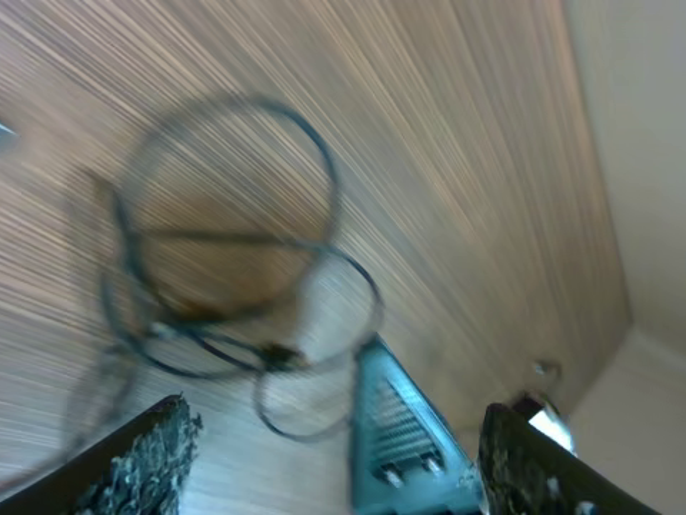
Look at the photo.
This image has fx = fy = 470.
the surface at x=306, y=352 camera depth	34.4cm
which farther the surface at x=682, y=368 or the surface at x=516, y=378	the surface at x=682, y=368
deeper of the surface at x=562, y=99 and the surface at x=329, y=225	the surface at x=562, y=99
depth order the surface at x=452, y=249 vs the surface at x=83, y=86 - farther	the surface at x=452, y=249
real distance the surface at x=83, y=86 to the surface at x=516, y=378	57.6cm
